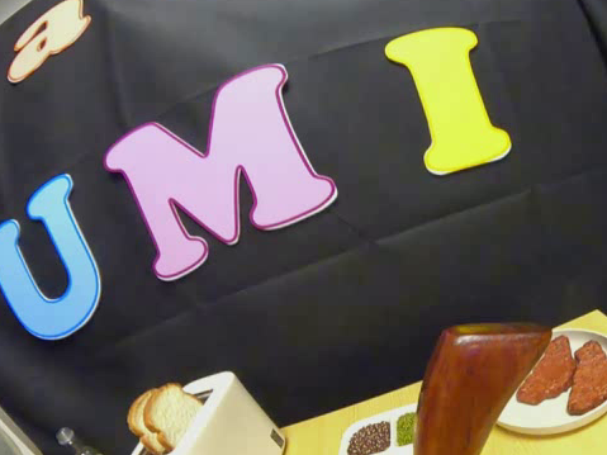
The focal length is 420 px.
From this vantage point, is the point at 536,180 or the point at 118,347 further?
the point at 118,347

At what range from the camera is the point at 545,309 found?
2.129 ft

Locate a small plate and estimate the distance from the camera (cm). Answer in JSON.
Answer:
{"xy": [568, 384], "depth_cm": 35.8}

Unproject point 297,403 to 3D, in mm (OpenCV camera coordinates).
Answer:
(-29, 371, 709)

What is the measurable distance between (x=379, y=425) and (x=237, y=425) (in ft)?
0.650

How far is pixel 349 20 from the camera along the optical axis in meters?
0.652

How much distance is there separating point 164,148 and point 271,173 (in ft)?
0.700

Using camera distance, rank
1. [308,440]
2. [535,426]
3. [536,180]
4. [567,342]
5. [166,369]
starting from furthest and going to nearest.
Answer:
1. [166,369]
2. [536,180]
3. [308,440]
4. [567,342]
5. [535,426]

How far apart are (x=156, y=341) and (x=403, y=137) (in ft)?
2.004

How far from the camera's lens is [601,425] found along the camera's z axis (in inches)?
10.90

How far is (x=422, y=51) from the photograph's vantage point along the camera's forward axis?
2.110 feet

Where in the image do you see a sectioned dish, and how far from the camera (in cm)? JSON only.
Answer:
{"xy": [376, 448], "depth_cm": 43.3}

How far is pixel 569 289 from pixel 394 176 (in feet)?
1.368

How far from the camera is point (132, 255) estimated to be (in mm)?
718

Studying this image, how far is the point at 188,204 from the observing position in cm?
69.8

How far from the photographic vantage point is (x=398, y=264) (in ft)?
2.202

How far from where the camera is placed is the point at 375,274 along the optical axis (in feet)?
2.215

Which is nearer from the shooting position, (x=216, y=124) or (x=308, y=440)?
(x=308, y=440)

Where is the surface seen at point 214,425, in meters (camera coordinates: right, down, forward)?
(-0.131, 0.267, 0.453)
